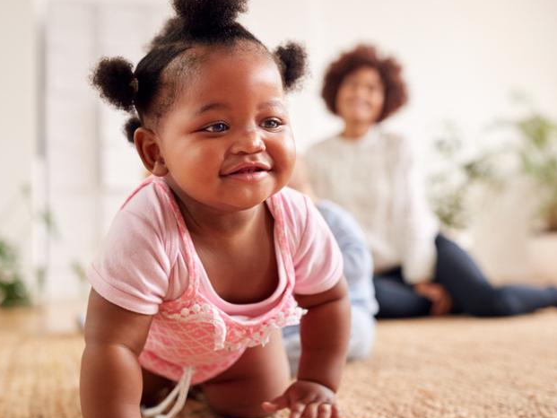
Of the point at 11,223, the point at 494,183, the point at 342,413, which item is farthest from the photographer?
the point at 494,183

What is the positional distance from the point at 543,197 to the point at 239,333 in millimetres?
4122

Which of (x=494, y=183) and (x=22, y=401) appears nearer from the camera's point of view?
(x=22, y=401)

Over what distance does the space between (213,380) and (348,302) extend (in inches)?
10.3

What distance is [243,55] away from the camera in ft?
2.68

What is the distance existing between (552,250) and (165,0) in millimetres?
2749

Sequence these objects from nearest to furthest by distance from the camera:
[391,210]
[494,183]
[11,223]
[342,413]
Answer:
[342,413] < [391,210] < [11,223] < [494,183]

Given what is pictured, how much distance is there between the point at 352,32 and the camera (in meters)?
4.70

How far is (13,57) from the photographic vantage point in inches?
150

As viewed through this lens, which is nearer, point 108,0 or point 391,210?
point 391,210

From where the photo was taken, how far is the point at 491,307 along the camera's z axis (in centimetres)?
237

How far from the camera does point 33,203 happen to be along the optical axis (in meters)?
3.85

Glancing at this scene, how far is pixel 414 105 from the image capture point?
472 centimetres

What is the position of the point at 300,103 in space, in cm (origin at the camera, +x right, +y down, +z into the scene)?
(13, -64, 433)

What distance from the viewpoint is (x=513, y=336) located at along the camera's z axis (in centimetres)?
192

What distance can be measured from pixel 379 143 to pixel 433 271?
50cm

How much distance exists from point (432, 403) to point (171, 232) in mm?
531

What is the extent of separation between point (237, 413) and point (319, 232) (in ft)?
1.00

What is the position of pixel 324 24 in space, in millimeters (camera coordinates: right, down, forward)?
(297, -1200, 4663)

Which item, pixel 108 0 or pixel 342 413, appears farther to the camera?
pixel 108 0

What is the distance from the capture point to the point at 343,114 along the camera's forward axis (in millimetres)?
2581

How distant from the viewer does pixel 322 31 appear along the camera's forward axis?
466cm

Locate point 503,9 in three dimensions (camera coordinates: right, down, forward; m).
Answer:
(1.51, -1.34, 4.85)
